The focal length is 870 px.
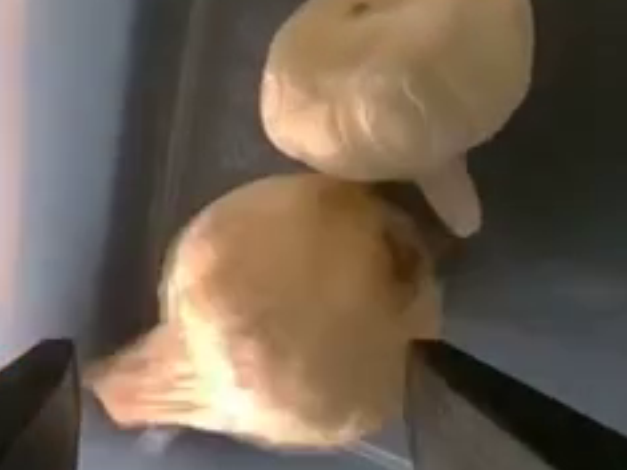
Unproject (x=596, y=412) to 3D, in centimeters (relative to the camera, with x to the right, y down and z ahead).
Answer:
(4.3, 2.7, 14.2)

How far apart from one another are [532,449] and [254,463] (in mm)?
90

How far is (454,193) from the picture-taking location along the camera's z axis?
0.123 metres

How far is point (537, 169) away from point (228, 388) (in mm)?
57

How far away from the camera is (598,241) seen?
0.135 meters

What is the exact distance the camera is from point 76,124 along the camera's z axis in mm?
165

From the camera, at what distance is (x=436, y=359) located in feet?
0.333

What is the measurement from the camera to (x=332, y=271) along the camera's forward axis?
0.364ft

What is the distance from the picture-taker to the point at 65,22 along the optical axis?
0.160m

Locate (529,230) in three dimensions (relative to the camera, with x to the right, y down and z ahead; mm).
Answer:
(32, -1, 138)

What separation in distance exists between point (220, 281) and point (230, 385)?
0.014 m

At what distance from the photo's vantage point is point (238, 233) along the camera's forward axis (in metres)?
0.112

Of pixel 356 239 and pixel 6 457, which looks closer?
pixel 6 457

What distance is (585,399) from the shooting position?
142 mm

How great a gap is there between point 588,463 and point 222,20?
96 mm

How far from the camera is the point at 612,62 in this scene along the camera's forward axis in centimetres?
12.7

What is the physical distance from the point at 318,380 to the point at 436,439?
19mm

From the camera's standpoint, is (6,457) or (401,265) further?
(401,265)

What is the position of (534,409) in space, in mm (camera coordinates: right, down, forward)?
(21, 17, 88)

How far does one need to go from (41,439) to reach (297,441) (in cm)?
4.5
